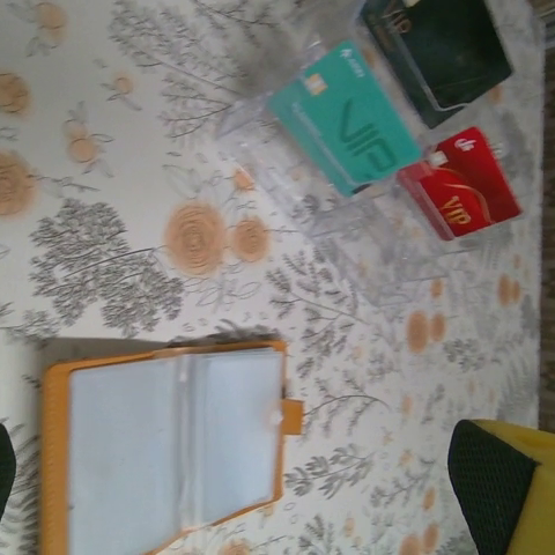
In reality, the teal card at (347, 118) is 0.055 meters wide.
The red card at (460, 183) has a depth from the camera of 0.301 meters.
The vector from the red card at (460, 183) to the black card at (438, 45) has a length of 0.093 meters.
